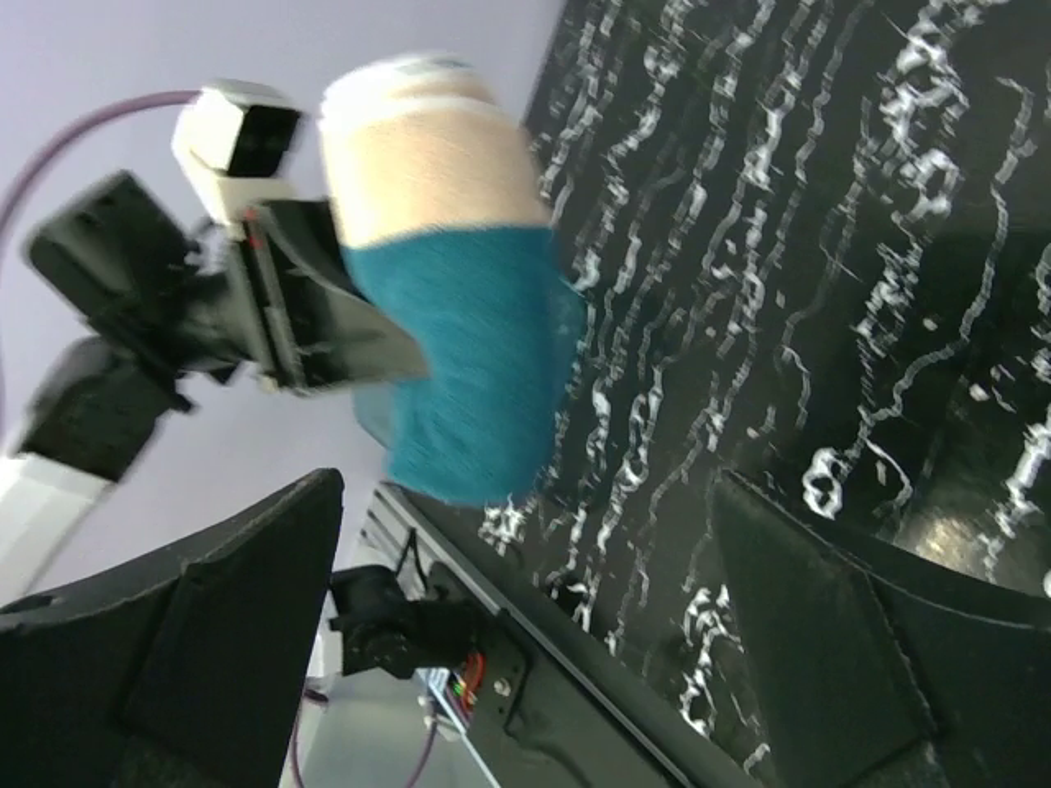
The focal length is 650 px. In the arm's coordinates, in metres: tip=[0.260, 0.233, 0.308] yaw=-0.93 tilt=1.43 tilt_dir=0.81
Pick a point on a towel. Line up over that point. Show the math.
Towel: at (439, 212)
Spot straight below the gripper: (997, 609)
Gap right in the picture ≈ -0.056 m
Gap up in the picture ≈ 0.126 m
Picture right, in the arm's axes = (cos(yaw), sin(yaw)) = (cos(-0.93), sin(-0.93)) = (0.598, -0.802)
Picture up, in the arm's axes = (-sin(yaw), cos(yaw)) = (0.802, 0.598)
Move = gap right · picture right + gap up · picture up = -0.056 · (0.598, -0.802) + 0.126 · (0.802, 0.598) = (0.068, 0.120) m
Goal = tip + move = (0.260, 0.233) + (0.068, 0.120) = (0.328, 0.353) m
Length of the move = √(0.068² + 0.120²) = 0.138 m
Lined up already (within 0.02 m)? 0.138 ≥ 0.02, so no
